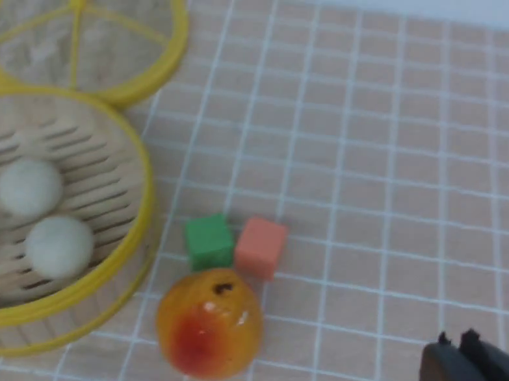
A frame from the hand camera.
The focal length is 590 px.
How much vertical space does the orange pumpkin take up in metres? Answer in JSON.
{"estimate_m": 0.087}
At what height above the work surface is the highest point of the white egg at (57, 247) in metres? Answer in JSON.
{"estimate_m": 0.062}
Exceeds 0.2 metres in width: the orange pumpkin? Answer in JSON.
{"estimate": false}
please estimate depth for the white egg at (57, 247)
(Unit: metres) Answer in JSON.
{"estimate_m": 0.446}
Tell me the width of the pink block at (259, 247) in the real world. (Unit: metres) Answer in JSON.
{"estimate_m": 0.036}
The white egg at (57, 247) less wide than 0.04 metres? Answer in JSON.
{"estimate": false}
